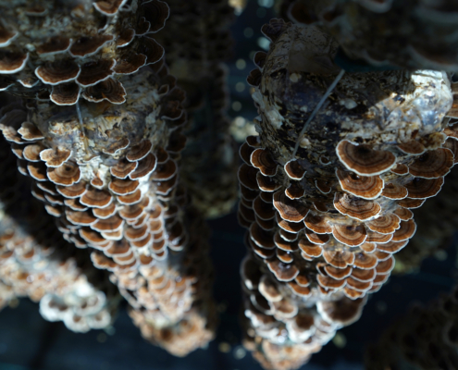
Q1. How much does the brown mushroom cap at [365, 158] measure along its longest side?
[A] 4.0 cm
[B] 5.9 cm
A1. A

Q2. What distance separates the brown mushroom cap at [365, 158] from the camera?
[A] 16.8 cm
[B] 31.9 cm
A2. B

